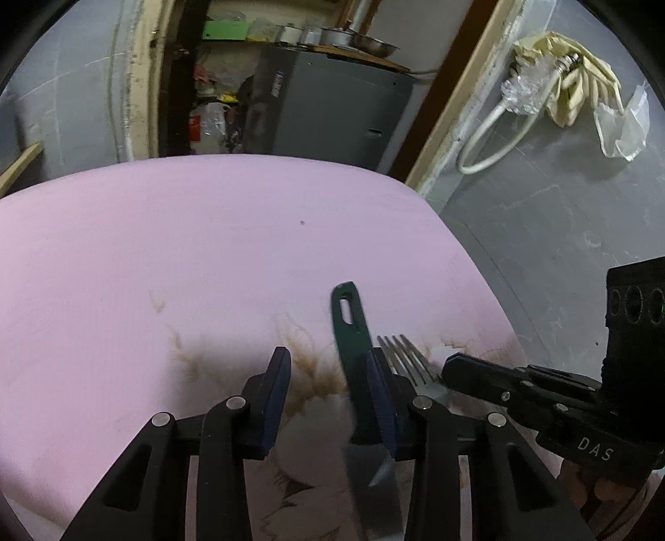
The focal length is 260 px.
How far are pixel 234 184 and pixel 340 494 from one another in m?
0.207

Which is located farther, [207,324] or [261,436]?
[207,324]

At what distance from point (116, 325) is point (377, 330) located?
15.3cm

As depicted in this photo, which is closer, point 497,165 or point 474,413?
point 474,413

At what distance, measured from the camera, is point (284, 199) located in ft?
0.604

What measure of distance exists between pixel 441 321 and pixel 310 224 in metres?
0.119

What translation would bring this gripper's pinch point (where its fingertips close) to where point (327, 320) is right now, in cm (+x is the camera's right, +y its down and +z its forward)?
(0.0, -1.7, 1.8)

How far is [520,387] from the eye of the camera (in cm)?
9.2

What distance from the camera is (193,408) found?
9.8 cm

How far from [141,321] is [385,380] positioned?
0.125m

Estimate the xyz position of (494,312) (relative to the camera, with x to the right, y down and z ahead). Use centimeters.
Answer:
(14.8, 2.0, 19.4)

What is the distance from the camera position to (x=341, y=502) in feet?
0.291

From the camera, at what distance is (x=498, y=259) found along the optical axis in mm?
592

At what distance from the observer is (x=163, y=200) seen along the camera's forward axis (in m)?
0.144

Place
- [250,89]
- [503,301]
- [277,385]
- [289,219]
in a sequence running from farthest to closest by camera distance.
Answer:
[250,89]
[503,301]
[289,219]
[277,385]

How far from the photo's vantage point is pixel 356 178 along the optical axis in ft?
0.760

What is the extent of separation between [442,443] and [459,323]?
0.140m

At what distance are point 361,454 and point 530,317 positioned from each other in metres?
0.651

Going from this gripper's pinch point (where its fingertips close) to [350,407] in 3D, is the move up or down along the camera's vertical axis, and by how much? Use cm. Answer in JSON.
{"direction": "down", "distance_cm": 2.5}

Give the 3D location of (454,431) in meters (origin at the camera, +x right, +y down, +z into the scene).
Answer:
(0.037, 0.042, 0.061)

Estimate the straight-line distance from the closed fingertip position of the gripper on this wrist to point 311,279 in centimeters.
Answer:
5.2

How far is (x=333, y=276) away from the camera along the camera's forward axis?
0.167 m

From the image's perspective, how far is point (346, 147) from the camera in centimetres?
89.1

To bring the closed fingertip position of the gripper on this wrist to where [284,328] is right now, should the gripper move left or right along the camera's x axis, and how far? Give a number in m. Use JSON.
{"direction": "left", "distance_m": 0.024}

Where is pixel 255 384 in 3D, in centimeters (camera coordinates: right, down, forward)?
(-2.7, 3.5, 8.9)

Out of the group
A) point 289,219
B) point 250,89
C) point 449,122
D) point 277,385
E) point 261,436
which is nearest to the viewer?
point 261,436

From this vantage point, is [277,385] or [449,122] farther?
[449,122]
